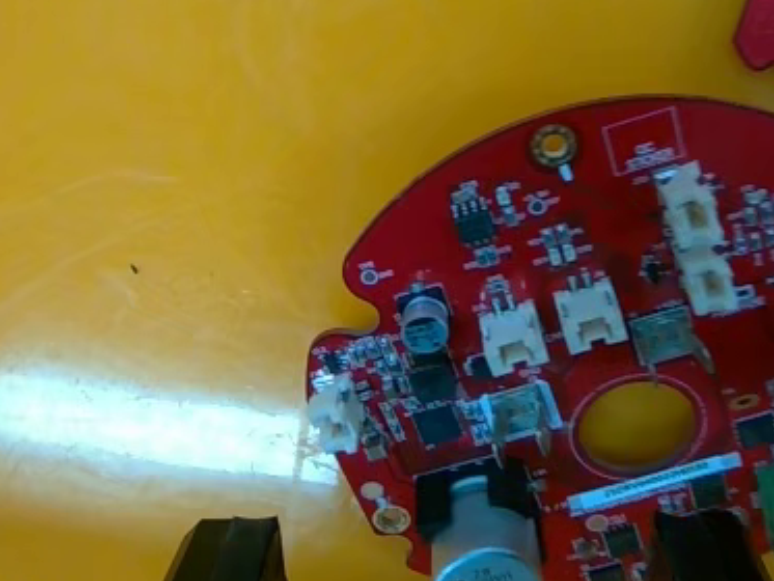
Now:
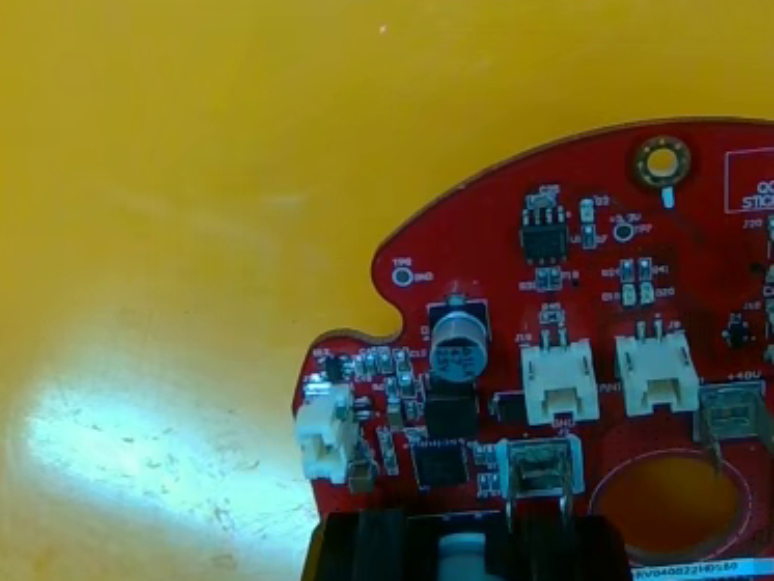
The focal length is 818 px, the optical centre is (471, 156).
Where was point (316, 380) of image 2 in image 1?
moved
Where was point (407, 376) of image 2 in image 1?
moved
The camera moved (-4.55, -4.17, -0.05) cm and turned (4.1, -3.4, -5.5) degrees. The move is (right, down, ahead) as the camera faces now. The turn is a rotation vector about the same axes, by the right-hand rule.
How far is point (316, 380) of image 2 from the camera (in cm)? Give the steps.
Same point in image 1: it moved, so can't triangulate
Depth: about 10.7 cm
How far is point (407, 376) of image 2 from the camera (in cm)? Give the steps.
Same point in image 1: it moved, so can't triangulate
Depth: about 10.6 cm
